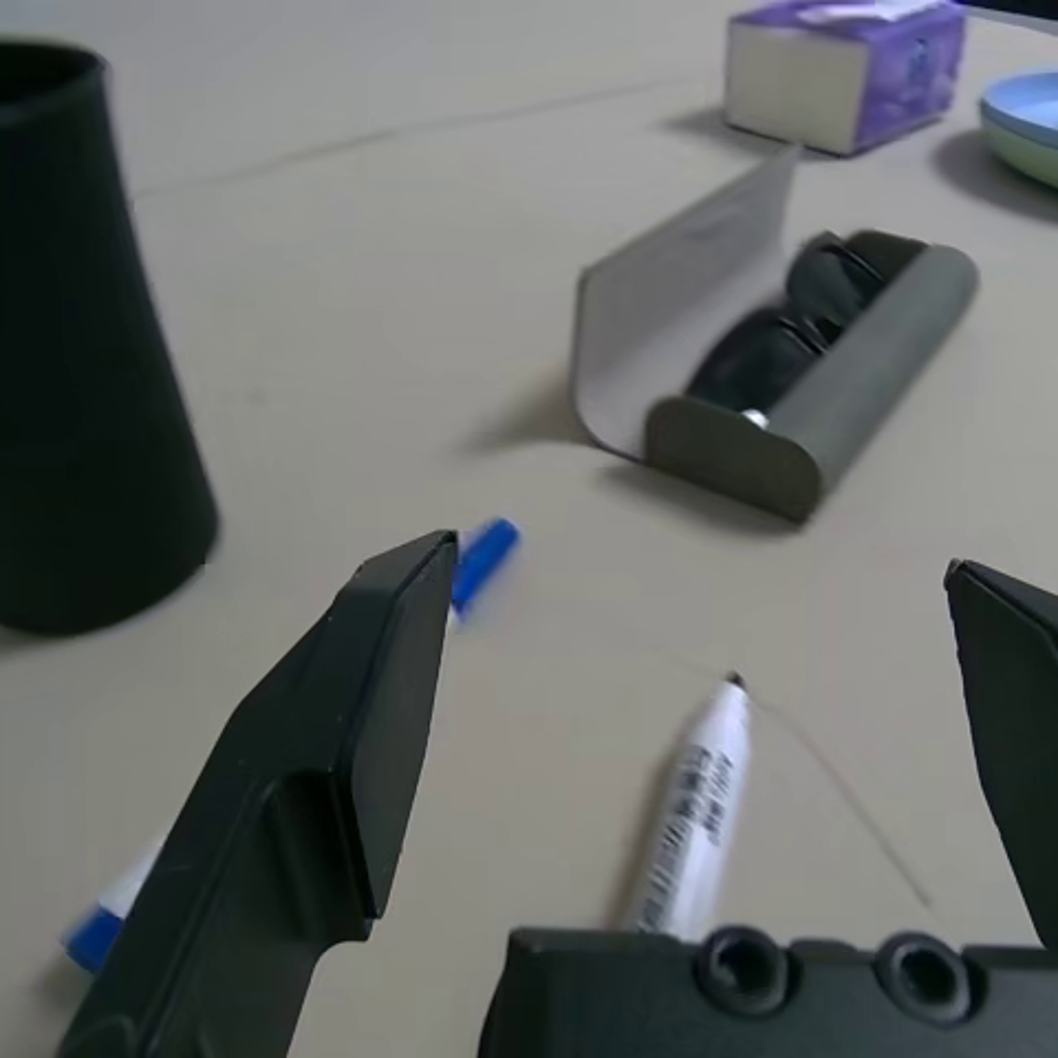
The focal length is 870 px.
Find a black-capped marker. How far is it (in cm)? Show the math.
Position in the image: (693, 799)
Endpoints: (667, 796), (734, 817)
Size in pixels = √((734 - 667)² + (817 - 796)²) = 70 px
Real size ≈ 1.4 cm
Depth = focal length · real size / size in pixels = 870 · 1.4 / 70 = 17.4 cm
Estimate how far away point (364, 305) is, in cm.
37.5
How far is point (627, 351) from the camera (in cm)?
28.9
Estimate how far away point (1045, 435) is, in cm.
28.1
